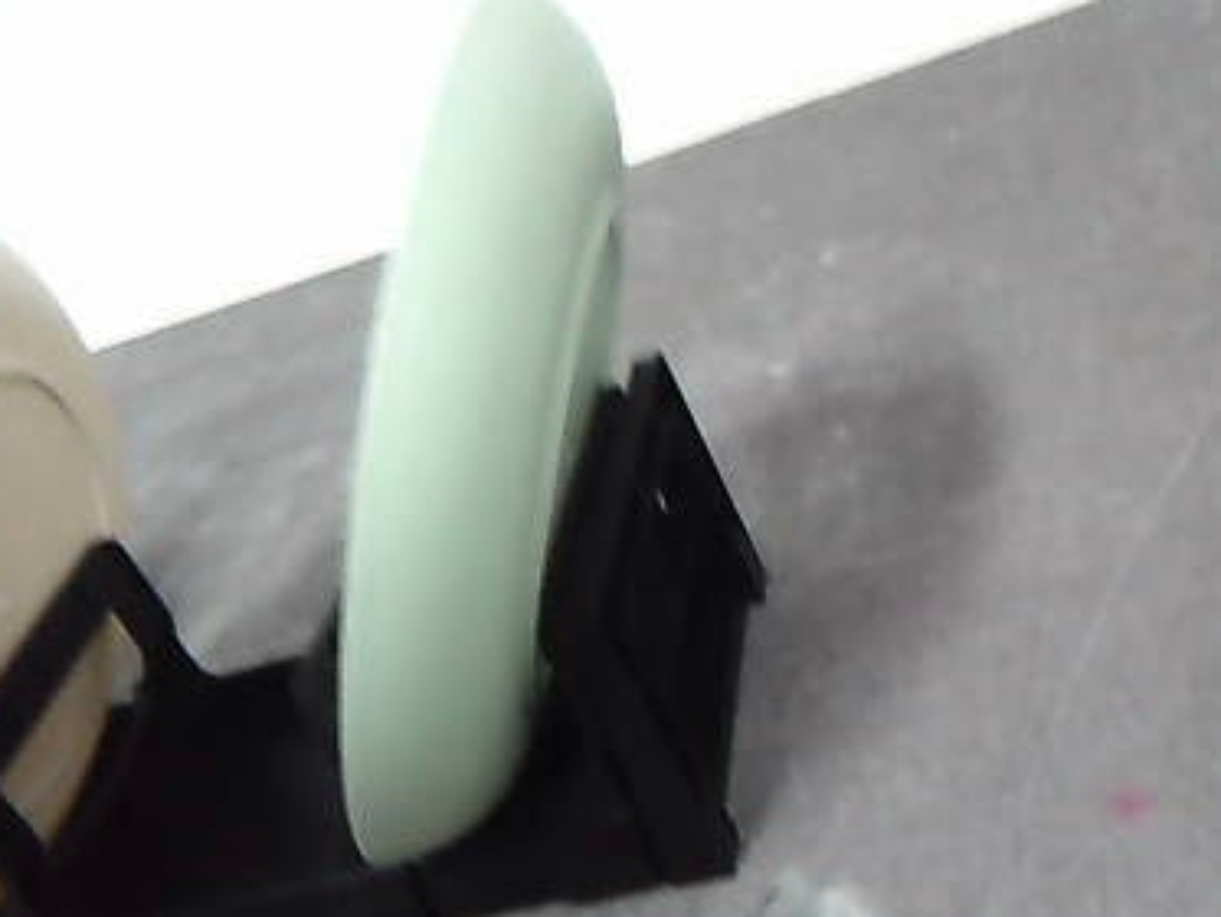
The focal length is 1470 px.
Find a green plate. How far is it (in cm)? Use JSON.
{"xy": [482, 420], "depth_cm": 25.8}
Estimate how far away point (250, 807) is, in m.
0.427
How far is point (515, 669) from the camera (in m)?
0.292
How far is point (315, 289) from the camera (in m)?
0.789
